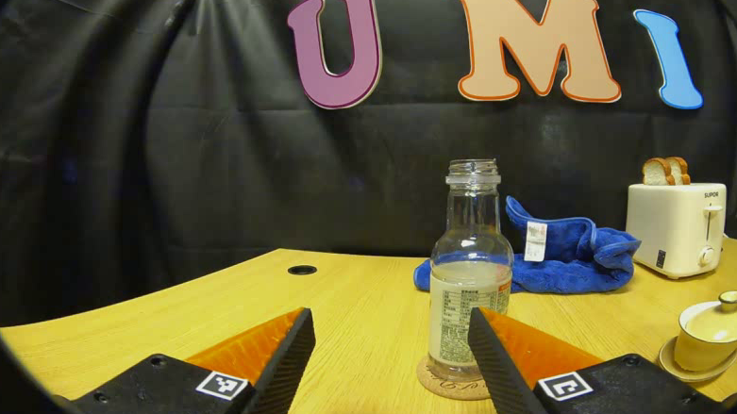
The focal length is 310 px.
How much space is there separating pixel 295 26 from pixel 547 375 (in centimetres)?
74.2

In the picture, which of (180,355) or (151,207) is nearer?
(180,355)

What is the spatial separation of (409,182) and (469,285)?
39.3cm

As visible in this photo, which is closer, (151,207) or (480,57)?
(480,57)

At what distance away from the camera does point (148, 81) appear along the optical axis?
1.913 feet

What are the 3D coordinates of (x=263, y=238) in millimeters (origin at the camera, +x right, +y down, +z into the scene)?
(-238, 83, 656)

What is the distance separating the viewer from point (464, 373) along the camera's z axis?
0.601 feet

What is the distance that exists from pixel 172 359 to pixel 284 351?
46 mm

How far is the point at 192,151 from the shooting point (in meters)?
0.641

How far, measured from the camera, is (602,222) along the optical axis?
45.0 cm

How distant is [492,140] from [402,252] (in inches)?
11.56

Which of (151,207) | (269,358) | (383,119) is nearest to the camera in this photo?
(269,358)

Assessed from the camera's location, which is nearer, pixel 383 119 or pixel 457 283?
pixel 457 283

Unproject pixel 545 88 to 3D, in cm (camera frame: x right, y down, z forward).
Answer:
(31.4, -23.7, 43.0)

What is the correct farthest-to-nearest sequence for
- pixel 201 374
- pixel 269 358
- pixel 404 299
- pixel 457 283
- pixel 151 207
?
1. pixel 151 207
2. pixel 404 299
3. pixel 457 283
4. pixel 269 358
5. pixel 201 374

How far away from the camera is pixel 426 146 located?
1.721ft

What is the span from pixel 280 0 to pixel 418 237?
2.333 feet

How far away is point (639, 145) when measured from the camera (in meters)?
0.400

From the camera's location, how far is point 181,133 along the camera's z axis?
63.3 cm

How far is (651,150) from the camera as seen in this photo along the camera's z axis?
0.387 meters

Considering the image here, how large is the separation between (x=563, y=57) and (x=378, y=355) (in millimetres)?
606

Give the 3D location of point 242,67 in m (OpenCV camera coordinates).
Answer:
(-0.312, -0.370, 0.607)

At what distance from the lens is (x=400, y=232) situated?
1.891 ft
